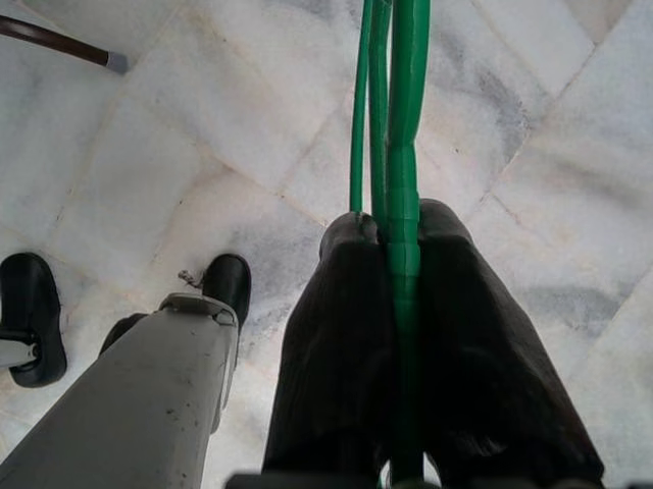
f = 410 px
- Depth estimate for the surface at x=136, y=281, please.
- The depth is 0.608 meters.
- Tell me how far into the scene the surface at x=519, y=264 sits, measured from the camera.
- 0.680 meters or so.
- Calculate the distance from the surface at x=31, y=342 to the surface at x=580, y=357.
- Close to 0.859 meters.
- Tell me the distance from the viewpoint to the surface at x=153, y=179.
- It's about 0.602 meters away.
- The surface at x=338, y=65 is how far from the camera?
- The camera is 0.621 meters from the surface at x=338, y=65.
